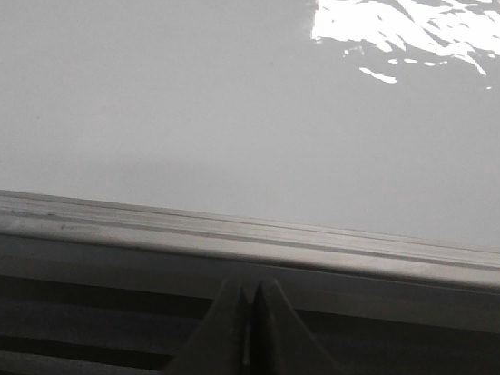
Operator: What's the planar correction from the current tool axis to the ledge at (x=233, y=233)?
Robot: left: 0.7 centimeters, then down: 2.4 centimeters
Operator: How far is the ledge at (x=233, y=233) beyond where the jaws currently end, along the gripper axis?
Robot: 9.2 centimeters
